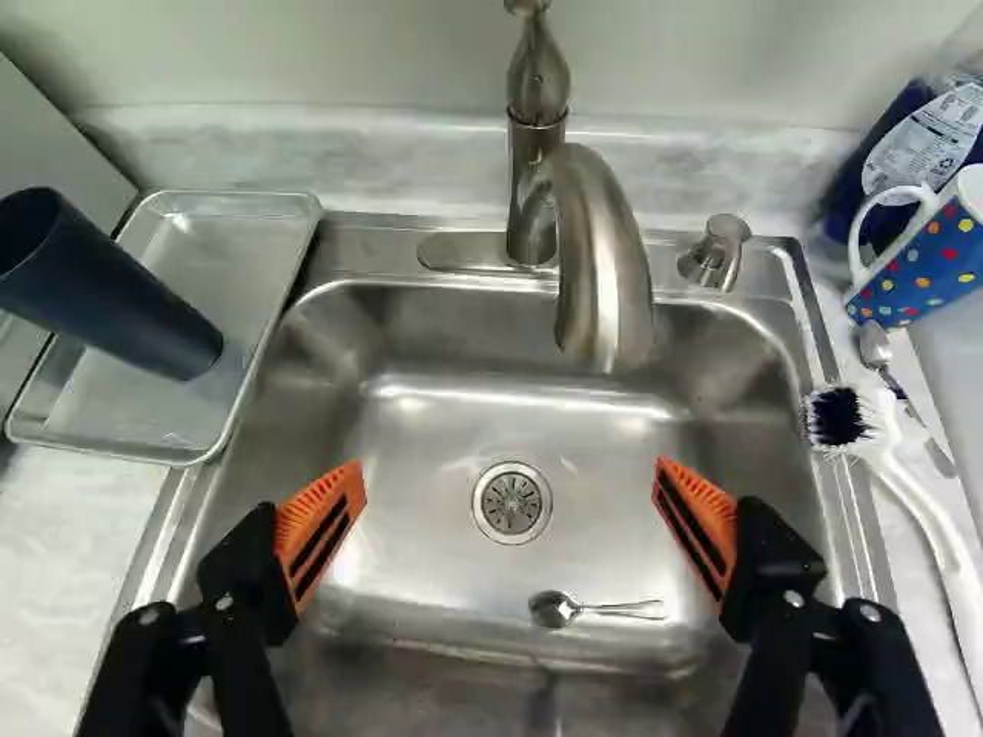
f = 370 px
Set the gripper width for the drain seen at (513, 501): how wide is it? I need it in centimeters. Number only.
11.4
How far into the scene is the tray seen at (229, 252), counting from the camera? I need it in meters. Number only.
0.438
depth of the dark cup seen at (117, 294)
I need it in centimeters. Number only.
27.4
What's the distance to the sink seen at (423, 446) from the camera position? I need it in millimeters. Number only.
551
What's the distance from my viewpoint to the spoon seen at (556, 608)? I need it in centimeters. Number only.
46.7
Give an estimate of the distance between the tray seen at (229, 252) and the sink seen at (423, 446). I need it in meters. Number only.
0.345
